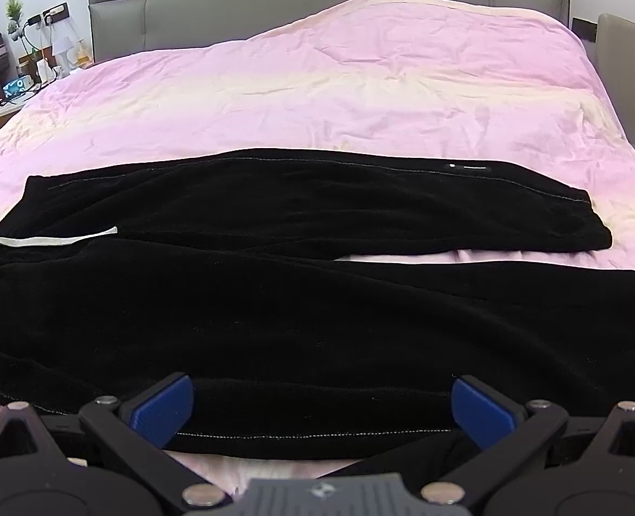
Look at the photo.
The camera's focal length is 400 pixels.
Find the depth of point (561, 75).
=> I'd estimate 76.8 cm.
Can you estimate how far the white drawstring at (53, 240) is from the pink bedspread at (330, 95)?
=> Best guess: 54.5 cm.
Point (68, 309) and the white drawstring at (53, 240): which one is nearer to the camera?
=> Point (68, 309), it seems.
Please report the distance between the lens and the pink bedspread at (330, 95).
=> 73.9 cm, roughly.
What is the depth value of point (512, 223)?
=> About 43.2 cm from the camera.
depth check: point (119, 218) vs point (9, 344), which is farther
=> It's point (119, 218).
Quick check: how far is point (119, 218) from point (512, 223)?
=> Roughly 48.7 cm in a straight line.
